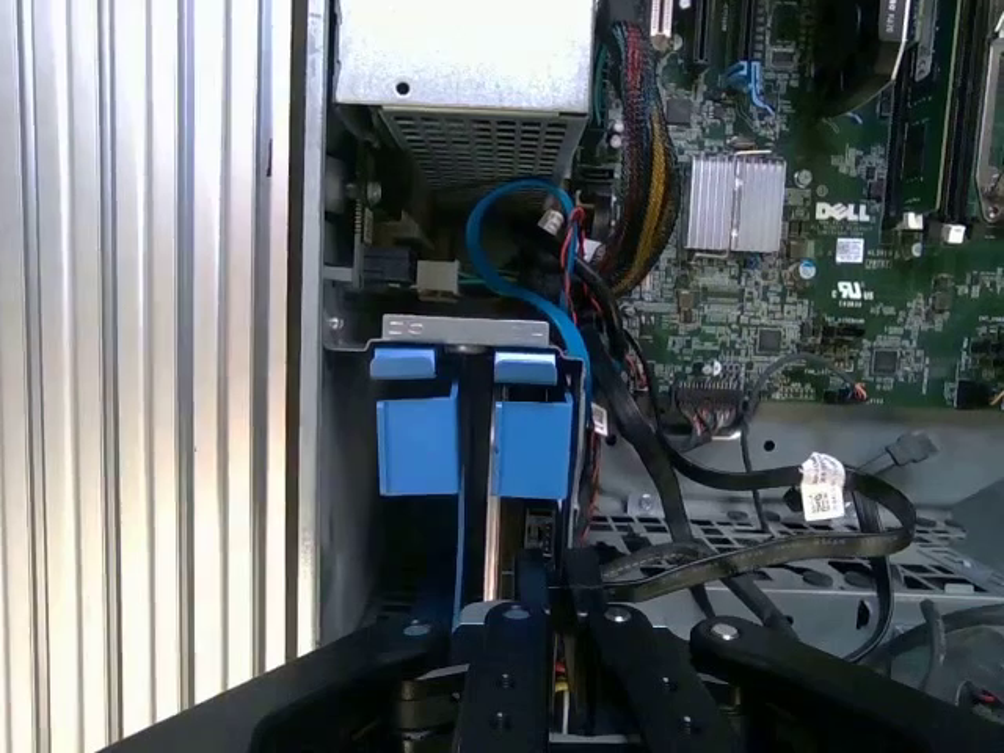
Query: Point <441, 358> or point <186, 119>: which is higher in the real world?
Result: point <441, 358>
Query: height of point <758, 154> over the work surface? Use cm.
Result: 1.6
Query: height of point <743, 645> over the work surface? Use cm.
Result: 21.8
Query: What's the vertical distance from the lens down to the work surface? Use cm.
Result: 31.5
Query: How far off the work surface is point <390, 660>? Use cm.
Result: 22.3
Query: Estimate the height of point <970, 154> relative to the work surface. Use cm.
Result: 2.1
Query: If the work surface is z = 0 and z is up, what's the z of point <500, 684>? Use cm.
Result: 23.0
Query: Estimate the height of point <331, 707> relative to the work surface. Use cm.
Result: 23.0
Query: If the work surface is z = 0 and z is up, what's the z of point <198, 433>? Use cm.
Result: 0.0
